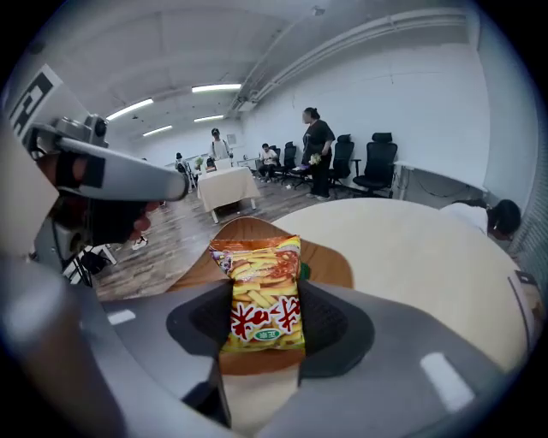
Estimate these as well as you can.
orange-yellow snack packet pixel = (264, 294)
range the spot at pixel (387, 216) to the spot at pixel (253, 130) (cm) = 585
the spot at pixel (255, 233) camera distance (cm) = 26
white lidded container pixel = White lidded container not found
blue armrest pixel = Not in the image
